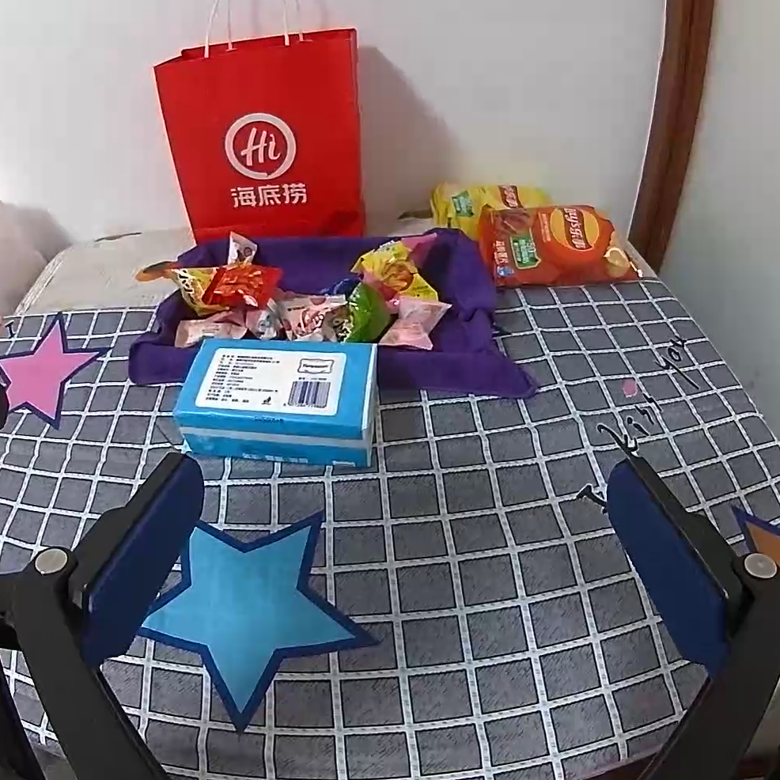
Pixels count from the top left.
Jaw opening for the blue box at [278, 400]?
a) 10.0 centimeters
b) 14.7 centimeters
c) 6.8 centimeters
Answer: a) 10.0 centimeters
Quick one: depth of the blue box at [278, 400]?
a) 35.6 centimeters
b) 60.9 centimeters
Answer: a) 35.6 centimeters
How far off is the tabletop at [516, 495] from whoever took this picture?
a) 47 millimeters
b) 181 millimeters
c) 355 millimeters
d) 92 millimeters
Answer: c) 355 millimeters
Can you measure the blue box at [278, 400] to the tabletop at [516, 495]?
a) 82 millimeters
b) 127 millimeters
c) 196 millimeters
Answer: c) 196 millimeters
